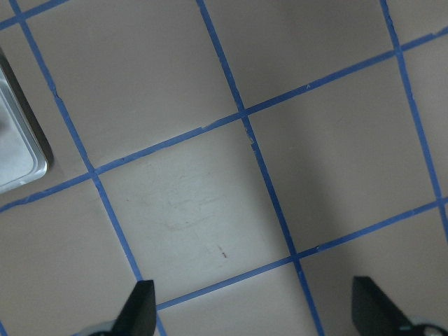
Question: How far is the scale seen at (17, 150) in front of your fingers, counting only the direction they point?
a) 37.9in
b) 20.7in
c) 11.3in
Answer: c) 11.3in

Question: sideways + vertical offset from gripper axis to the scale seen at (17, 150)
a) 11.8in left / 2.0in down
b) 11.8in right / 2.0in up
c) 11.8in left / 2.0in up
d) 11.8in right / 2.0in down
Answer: c) 11.8in left / 2.0in up

